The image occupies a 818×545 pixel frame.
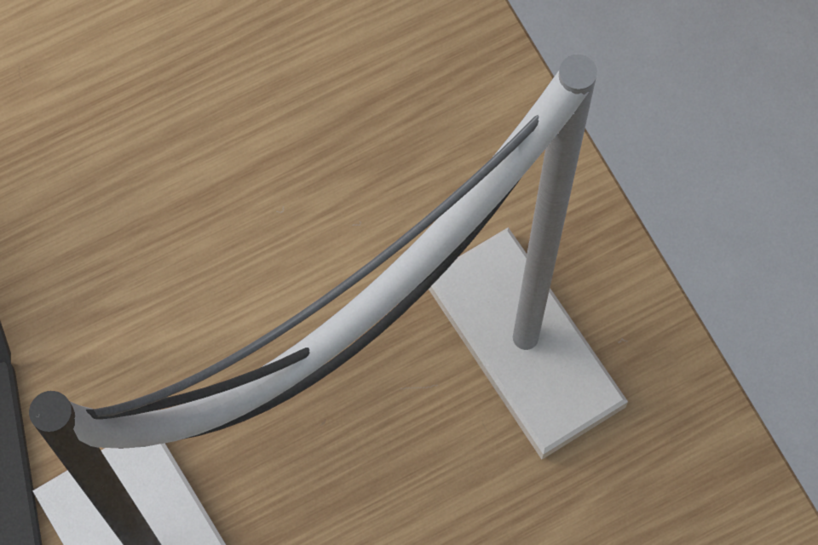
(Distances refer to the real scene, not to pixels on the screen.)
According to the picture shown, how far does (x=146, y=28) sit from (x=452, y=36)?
0.16m

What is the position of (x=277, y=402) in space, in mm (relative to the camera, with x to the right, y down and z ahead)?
(-55, 54, 799)

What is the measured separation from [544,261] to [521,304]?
70 mm

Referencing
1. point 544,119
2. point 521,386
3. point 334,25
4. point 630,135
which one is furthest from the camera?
point 630,135

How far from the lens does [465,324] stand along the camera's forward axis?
0.96 metres

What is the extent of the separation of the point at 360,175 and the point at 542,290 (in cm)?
17.0

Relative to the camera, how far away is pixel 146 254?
991 millimetres

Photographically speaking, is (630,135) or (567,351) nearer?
(567,351)

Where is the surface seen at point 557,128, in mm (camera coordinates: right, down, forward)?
(53, -51, 682)

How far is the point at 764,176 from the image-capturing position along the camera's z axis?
1.85m

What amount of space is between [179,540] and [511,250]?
220 millimetres

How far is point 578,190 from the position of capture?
1.00 m

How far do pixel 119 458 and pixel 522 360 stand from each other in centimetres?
20.4

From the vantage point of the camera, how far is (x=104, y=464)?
725 millimetres

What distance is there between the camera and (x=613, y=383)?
3.128 ft

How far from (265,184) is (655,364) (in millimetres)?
222

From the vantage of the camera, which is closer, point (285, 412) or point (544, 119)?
point (544, 119)

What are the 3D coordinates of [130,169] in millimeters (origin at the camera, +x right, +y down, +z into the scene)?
(-145, -54, 1006)

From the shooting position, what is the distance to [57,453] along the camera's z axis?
2.245ft

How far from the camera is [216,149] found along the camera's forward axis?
101.0 centimetres

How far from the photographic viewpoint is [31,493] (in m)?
0.94

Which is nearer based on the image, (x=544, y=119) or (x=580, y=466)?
(x=544, y=119)

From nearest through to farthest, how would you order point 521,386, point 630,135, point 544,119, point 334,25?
point 544,119 → point 521,386 → point 334,25 → point 630,135
